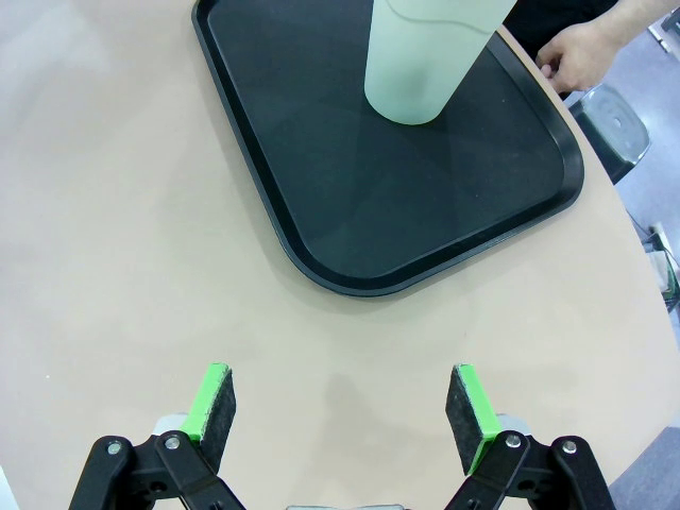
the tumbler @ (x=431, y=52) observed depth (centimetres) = 20
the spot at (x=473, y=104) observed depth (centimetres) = 30
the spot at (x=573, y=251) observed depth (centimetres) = 28
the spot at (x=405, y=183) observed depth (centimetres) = 27
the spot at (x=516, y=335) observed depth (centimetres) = 26
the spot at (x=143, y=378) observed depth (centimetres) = 23
